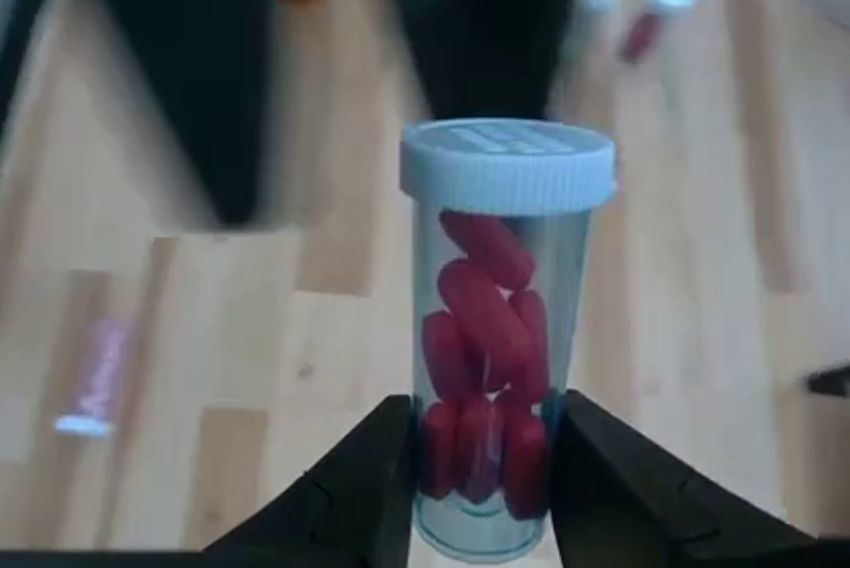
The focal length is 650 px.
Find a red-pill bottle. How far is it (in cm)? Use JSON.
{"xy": [508, 180], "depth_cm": 7.9}
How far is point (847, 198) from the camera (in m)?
0.470
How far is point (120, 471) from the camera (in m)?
0.348
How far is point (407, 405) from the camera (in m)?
0.101
